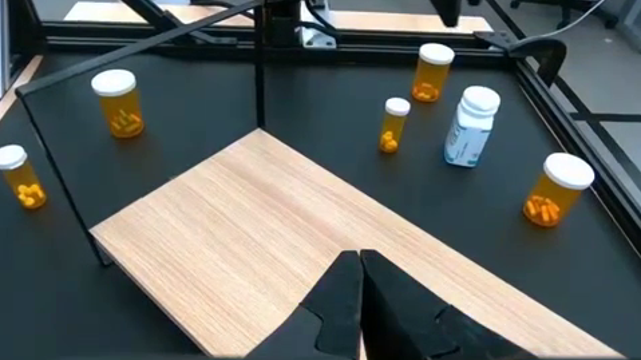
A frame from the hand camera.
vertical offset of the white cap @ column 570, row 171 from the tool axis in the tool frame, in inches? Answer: Move the gripper 2.8 inches down.
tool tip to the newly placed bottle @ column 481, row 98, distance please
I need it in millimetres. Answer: Close to 414 millimetres.
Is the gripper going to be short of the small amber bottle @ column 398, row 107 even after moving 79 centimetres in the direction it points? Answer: No.
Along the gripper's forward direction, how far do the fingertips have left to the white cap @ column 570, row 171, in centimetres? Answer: The white cap @ column 570, row 171 is 30.1 centimetres ahead.
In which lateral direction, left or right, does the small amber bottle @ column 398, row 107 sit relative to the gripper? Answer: For the small amber bottle @ column 398, row 107, it's right.
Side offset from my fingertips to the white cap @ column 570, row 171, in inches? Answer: Best guess: 9.2 inches to the right.
